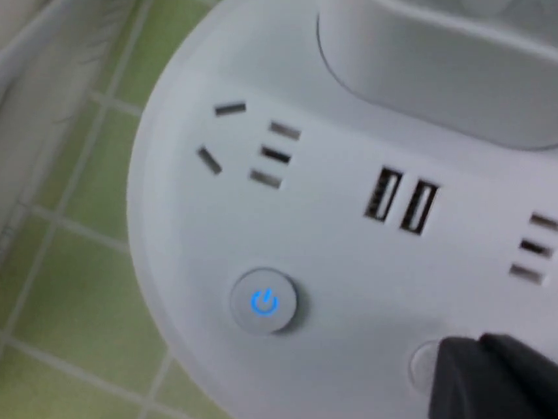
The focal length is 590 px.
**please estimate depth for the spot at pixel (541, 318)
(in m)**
0.140 metres

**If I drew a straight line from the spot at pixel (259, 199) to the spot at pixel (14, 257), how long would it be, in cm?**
8.3 centimetres

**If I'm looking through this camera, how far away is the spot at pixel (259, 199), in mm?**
144 millimetres

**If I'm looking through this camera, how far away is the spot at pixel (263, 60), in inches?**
5.8 inches

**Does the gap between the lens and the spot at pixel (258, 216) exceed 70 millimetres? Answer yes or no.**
yes

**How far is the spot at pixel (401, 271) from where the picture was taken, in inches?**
5.6 inches

